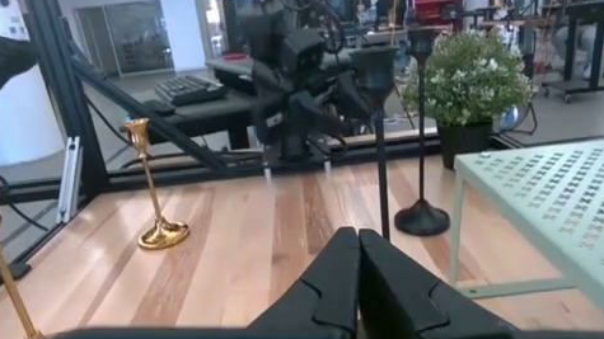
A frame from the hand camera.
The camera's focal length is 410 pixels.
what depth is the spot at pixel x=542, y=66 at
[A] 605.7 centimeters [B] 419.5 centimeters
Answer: B
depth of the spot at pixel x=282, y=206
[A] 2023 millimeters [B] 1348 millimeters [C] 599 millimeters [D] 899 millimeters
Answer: C
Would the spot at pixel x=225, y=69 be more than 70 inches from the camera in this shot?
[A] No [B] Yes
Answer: A
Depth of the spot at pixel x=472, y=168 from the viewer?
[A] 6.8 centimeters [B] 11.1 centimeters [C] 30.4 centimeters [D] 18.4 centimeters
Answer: C
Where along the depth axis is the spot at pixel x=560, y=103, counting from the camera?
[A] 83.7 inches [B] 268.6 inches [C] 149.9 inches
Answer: C
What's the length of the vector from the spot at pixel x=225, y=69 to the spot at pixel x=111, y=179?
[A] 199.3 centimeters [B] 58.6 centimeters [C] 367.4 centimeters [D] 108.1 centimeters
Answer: B
